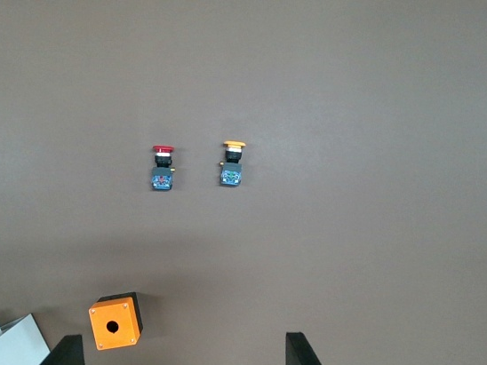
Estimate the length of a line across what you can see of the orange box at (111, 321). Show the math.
Actual span ≈ 8.4 cm
Edge pixels: (91, 326), (139, 316)
Apparent span = √((139 − 91)² + (326 − 316)²) = 49 px
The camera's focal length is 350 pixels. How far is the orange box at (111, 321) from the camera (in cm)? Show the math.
Distance from the camera = focal length × actual span / apparent span = 350 × 8.4 / 49 = 60.0 cm
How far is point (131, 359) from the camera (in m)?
0.673
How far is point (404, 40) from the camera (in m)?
0.609
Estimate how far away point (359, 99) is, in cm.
62.1
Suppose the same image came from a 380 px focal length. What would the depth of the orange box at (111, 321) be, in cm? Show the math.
Distance from the camera = focal length × actual span / apparent span = 380 × 8.4 / 49 = 65.1 cm
